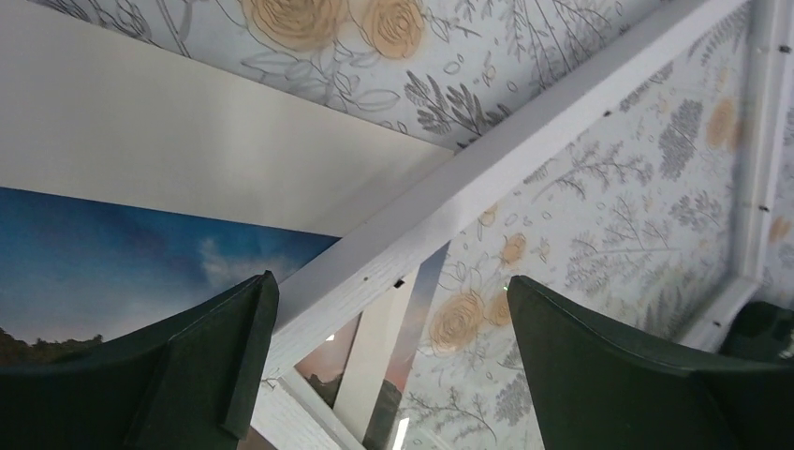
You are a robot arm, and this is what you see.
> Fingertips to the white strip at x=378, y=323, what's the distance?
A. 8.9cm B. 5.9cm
B. 5.9cm
